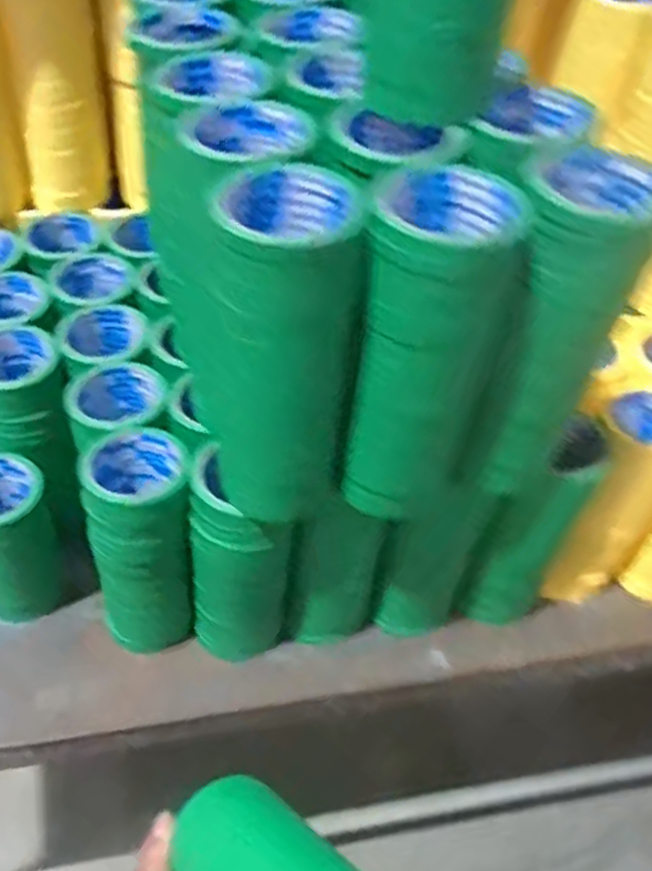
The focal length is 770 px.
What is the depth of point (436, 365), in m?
0.515
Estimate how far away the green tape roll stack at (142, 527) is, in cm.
75.4
